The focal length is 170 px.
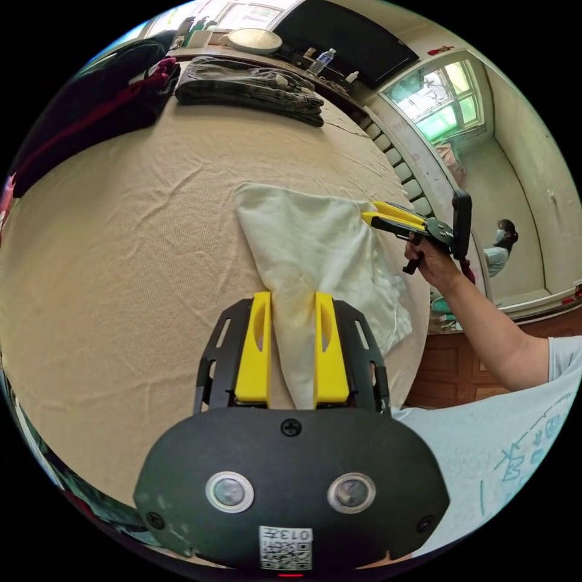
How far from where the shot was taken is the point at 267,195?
0.673ft

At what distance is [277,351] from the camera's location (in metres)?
0.192

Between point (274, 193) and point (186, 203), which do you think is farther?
point (274, 193)

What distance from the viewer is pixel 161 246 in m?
0.141

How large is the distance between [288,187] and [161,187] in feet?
0.598

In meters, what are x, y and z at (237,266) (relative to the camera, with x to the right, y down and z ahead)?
(-0.061, -0.033, 0.181)

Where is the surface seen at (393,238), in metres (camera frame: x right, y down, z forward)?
(0.269, -0.152, 0.393)

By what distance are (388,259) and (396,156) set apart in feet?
3.457

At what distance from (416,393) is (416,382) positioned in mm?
155

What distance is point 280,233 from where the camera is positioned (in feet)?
0.678

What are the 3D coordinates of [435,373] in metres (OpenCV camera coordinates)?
(1.281, 0.698, 1.108)

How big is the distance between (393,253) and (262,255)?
341 mm

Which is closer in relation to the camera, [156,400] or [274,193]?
[156,400]

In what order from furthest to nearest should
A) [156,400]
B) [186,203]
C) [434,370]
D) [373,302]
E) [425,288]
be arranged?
[434,370] → [425,288] → [373,302] → [186,203] → [156,400]

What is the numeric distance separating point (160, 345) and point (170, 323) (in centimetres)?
2.4

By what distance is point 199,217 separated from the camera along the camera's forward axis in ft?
0.540

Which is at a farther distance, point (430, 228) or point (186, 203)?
point (430, 228)

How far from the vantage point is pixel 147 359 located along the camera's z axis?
0.391 ft

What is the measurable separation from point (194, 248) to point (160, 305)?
69 mm

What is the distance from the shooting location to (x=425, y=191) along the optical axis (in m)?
0.747

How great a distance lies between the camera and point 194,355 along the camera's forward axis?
0.143m

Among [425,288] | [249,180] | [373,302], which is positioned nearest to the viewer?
[249,180]

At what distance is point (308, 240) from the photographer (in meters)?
0.237
